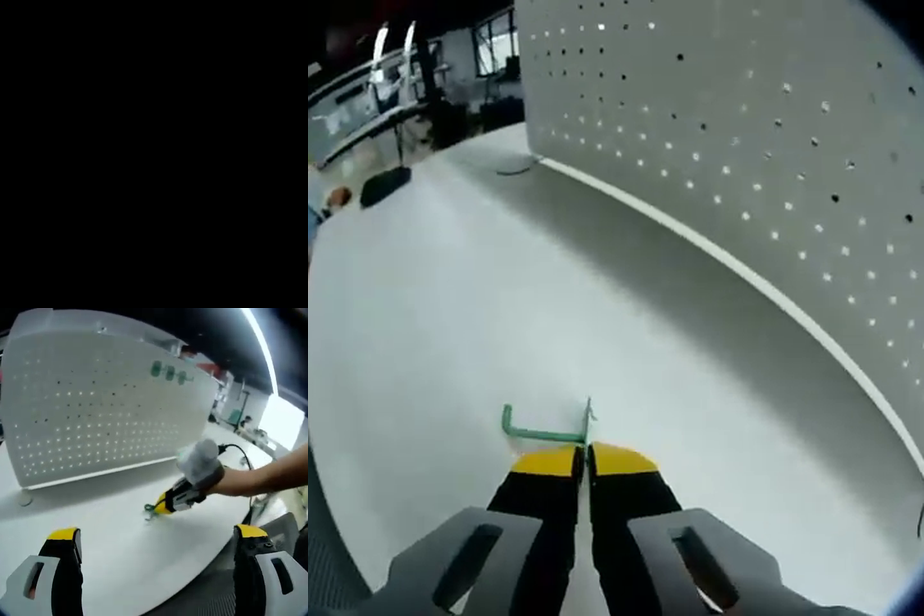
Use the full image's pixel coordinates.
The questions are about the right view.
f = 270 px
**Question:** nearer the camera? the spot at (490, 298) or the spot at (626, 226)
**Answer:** spot at (490, 298)

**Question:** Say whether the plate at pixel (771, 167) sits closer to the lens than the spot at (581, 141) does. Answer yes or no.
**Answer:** Yes

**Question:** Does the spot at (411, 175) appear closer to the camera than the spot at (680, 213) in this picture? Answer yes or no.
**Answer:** No

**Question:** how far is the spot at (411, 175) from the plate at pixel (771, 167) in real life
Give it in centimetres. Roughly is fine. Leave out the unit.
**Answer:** 47

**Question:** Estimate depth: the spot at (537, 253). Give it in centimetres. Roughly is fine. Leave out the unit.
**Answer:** 21

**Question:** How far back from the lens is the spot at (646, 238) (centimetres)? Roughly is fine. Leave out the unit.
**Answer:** 23

